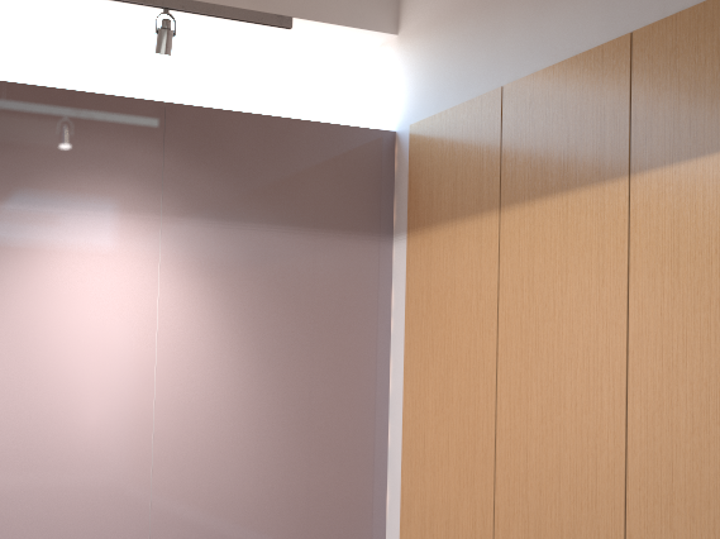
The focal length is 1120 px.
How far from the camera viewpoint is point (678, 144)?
4.93m

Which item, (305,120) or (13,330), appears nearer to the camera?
(13,330)

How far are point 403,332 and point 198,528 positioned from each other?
5.79ft

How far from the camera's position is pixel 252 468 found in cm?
679

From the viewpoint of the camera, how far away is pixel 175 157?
22.1 ft

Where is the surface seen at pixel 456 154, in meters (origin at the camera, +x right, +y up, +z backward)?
(0.56, 0.67, -6.66)

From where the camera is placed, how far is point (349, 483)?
7.06 m

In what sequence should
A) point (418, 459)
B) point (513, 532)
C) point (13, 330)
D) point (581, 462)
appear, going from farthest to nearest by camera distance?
point (418, 459) → point (13, 330) → point (513, 532) → point (581, 462)

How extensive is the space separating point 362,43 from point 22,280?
286 cm

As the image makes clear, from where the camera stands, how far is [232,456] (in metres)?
6.74

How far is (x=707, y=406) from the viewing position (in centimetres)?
465

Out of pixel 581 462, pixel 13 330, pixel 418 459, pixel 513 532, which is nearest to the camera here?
pixel 581 462

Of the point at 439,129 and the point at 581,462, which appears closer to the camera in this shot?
the point at 581,462

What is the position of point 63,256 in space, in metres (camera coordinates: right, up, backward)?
(-1.70, 0.08, -6.40)

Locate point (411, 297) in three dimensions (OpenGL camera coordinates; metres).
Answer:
(0.32, -0.18, -7.03)

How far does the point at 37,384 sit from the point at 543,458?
2.84m

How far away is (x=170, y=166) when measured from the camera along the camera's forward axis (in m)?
6.72

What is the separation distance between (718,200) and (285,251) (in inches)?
119

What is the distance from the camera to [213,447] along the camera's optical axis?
669 centimetres

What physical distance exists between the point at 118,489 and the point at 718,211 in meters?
3.68

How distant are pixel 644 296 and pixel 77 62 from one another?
3.76 m

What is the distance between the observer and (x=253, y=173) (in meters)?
6.95
